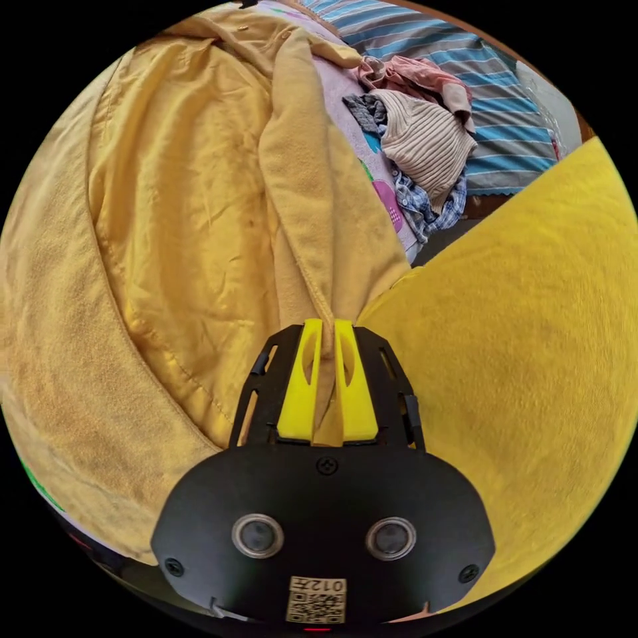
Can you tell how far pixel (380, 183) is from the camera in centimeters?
28.9

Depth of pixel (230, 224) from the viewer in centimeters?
13.2

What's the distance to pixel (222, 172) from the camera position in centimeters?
11.8

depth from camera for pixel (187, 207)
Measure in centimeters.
10.9

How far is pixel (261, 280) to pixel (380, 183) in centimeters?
31.5

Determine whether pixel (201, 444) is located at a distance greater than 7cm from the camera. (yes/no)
Yes

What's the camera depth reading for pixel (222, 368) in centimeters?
13.6

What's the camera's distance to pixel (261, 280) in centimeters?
15.3

